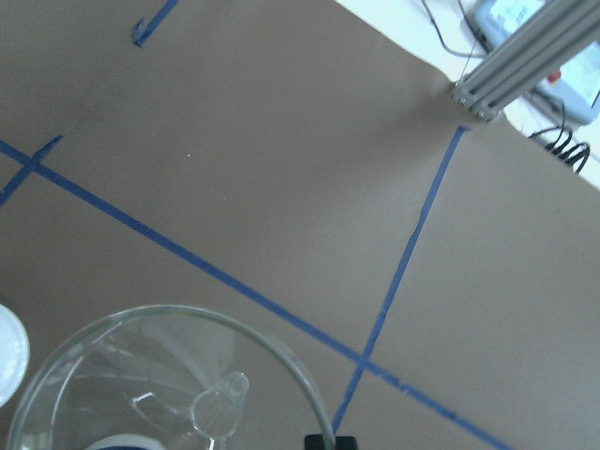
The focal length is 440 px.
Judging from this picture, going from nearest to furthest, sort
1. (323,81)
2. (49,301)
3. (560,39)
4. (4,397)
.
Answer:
(4,397) → (49,301) → (560,39) → (323,81)

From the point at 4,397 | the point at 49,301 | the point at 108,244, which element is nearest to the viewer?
the point at 4,397

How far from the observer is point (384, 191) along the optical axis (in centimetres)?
54.4

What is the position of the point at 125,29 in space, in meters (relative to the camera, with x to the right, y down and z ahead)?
(-0.199, -0.225, 0.495)

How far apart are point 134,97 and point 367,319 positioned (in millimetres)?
357

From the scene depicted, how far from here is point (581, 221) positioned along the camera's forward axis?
0.632 m

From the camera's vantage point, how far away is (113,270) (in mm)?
423

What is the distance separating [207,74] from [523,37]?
0.367 m

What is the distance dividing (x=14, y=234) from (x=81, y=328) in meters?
0.108

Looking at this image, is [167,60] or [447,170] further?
[447,170]

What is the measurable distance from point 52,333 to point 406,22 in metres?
0.733

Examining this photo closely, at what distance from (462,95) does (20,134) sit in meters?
0.538

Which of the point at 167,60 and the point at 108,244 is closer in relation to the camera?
the point at 108,244

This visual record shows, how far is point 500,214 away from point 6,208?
1.891 feet

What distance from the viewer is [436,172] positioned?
1.887ft

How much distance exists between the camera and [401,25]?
0.776 meters

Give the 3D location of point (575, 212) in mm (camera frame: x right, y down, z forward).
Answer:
(400, -22, 633)

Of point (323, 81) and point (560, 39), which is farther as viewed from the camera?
point (323, 81)

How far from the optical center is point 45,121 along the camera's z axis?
0.442 meters

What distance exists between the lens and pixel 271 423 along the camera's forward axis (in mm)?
431

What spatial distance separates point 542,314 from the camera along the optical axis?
567 mm

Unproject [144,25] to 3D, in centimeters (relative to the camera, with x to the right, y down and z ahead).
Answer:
(-18.0, -23.4, 50.4)

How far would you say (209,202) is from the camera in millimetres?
471
